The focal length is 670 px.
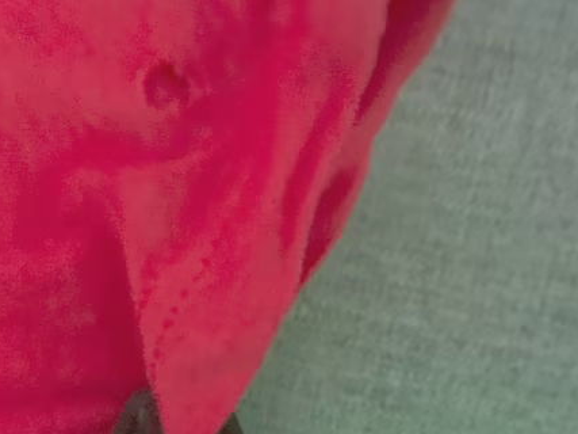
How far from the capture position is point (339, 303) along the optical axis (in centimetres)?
10.0

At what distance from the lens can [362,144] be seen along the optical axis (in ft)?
0.287

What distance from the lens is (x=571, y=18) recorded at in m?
0.105

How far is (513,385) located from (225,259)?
0.164 ft

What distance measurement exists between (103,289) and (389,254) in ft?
0.137

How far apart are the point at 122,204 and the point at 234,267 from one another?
0.67 inches

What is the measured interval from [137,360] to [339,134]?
0.039 metres

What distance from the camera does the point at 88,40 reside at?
86mm

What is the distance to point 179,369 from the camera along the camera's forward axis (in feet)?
0.263

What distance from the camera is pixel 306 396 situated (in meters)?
0.099

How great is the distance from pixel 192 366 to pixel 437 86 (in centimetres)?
5.4

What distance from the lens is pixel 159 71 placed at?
0.086 m

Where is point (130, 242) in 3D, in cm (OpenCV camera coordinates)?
(-2.0, 0.3, 8.2)

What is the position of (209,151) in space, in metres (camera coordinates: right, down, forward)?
(-0.010, -0.008, 0.084)

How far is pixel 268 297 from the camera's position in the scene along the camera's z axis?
0.263 ft

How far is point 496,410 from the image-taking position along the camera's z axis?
0.102 m

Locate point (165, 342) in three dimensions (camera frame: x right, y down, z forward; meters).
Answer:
(-0.015, 0.015, 0.080)

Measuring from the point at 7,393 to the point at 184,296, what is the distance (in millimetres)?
31
